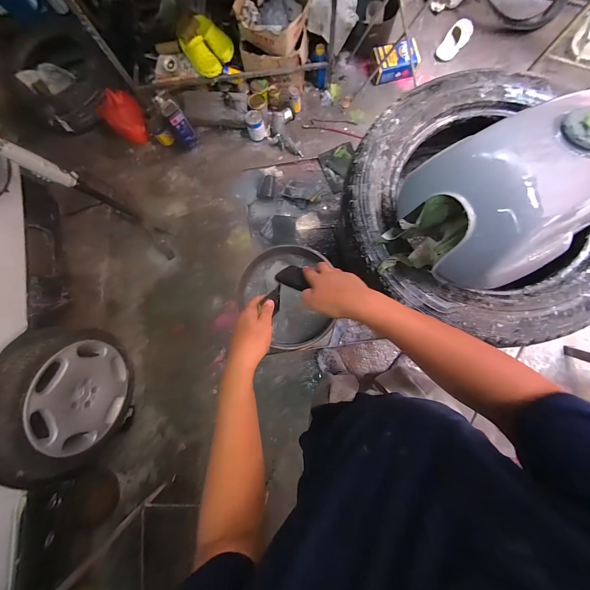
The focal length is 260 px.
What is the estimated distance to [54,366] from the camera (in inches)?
43.56

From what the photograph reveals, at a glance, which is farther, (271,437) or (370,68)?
(370,68)

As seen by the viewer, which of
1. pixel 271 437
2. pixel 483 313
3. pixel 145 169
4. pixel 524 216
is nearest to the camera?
pixel 524 216

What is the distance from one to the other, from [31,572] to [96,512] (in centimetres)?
49.0

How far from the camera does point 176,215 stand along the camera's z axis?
1603 mm

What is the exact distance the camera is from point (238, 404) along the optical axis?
0.38 meters

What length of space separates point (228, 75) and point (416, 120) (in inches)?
55.74

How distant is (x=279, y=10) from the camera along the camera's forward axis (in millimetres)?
1274

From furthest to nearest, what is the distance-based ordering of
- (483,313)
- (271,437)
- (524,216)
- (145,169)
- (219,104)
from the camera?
(145,169)
(219,104)
(271,437)
(483,313)
(524,216)

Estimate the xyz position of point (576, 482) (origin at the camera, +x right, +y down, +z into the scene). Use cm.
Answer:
(22.4, 14.9, 20.4)

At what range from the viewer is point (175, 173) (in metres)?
1.69

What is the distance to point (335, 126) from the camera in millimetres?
1629

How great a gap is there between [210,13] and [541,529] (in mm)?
2305

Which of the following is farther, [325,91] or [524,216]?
[325,91]

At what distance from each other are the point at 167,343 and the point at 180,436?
0.54 metres

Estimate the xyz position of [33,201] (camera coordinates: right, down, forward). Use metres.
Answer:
(-1.147, -0.412, 1.125)

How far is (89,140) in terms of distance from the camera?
1.59 meters

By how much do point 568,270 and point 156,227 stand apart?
71.56 inches

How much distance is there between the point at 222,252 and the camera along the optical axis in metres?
1.59

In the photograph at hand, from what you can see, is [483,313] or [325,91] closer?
[483,313]

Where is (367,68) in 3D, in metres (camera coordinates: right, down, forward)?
(0.453, -1.419, 1.603)

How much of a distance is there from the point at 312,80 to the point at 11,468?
2.43 metres

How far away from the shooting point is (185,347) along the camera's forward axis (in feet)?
5.20
